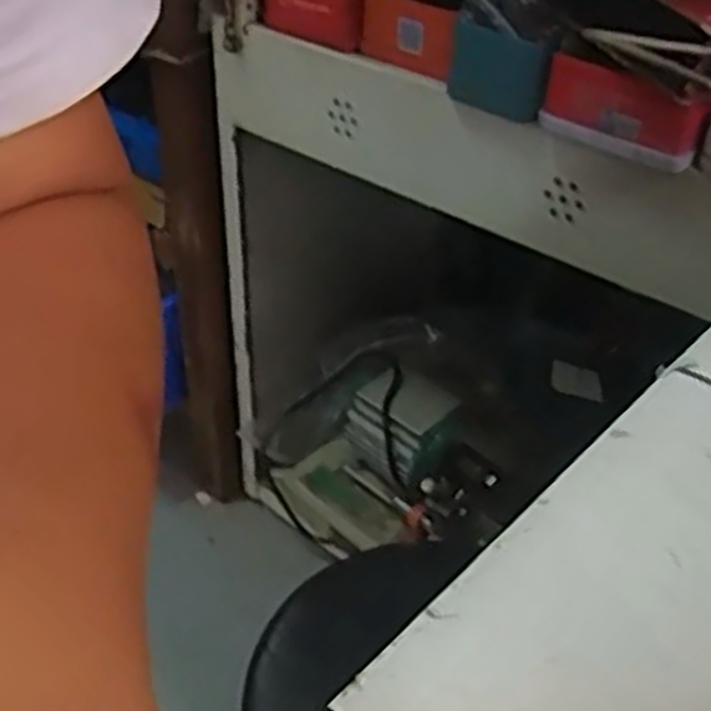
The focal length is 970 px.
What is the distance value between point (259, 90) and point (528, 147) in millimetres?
267

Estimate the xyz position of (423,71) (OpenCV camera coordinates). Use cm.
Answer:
(5.1, -20.9, 70.8)

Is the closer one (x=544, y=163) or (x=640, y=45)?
(x=640, y=45)

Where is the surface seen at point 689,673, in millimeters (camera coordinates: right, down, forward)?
(57, 54, 175)

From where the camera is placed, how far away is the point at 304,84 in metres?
0.780

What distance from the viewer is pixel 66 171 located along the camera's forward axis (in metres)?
0.257

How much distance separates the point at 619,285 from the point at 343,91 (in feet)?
0.848

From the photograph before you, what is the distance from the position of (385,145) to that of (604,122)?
191mm

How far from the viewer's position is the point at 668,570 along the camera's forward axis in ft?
0.633

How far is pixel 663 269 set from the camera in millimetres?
650

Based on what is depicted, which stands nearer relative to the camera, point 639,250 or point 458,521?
point 639,250

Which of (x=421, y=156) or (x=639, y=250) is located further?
(x=421, y=156)

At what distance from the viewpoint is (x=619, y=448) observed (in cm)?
21.6

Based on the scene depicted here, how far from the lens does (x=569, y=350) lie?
970 millimetres

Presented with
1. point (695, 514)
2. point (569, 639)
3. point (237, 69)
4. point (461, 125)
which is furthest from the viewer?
point (237, 69)

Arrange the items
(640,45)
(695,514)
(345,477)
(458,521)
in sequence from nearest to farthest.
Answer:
(695,514), (640,45), (458,521), (345,477)

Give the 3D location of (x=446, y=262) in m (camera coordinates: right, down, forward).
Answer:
(0.098, -0.102, 1.058)

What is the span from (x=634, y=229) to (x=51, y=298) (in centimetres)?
49.6

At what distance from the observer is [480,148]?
0.688 m

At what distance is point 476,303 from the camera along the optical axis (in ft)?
3.461

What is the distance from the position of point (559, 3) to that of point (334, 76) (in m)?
0.200

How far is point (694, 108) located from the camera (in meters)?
0.553

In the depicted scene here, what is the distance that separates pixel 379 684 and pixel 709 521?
0.076 meters
